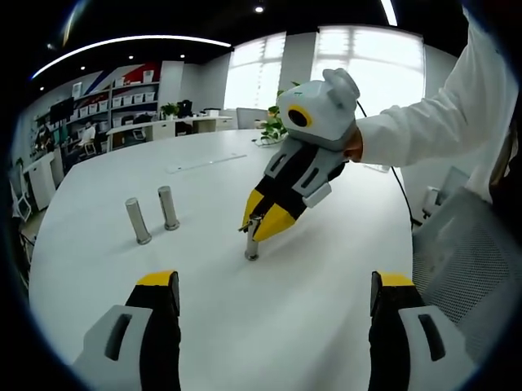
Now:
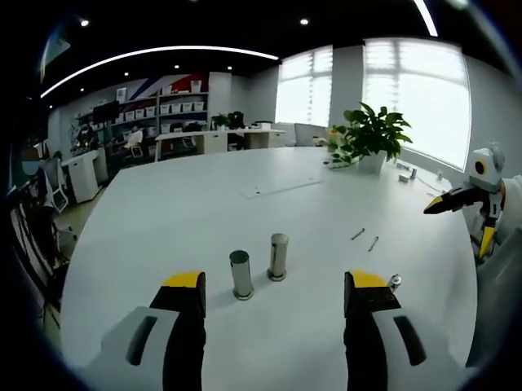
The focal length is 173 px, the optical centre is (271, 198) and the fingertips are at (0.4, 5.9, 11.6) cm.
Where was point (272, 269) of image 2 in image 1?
[167, 222]
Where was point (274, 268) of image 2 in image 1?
[168, 221]
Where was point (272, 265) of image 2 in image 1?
[165, 219]
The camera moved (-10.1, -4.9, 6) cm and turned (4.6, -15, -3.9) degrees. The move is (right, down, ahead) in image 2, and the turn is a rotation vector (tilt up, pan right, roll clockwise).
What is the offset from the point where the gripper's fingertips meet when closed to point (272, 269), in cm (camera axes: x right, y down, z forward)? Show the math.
In image 1: (167, 222)
Lens distortion: too large to triangulate
Depth by eye ~ 20.5 cm
Right of the camera ~ 0.1 cm
Down from the camera ~ 8.9 cm
From the fingertips = (right, down, depth) - fingertips = (0.1, 8.9, 20.5) - (0.4, 5.9, 11.6) = (-0.3, 3.0, 8.9) cm
If I closed now, would that point be between the fingertips? no
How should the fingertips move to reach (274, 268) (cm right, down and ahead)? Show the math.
In image 1: (168, 221)
Lens distortion: too large to triangulate
Depth by eye ~ 20.3 cm
Right of the camera ~ 0.3 cm
Down from the camera ~ 8.7 cm
From the fingertips = (right, down, depth) - fingertips = (0.3, 8.7, 20.3) - (0.4, 5.9, 11.6) = (-0.1, 2.8, 8.7) cm
If I closed now, would that point be between the fingertips? no
